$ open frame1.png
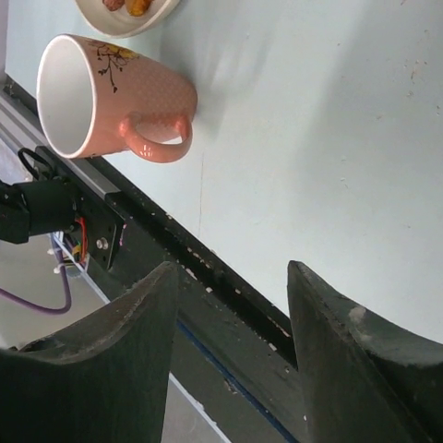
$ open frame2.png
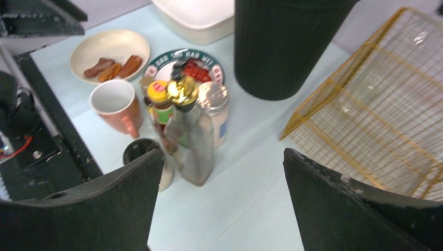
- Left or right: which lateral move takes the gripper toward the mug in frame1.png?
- Left.
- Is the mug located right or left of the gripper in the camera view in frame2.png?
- Left.
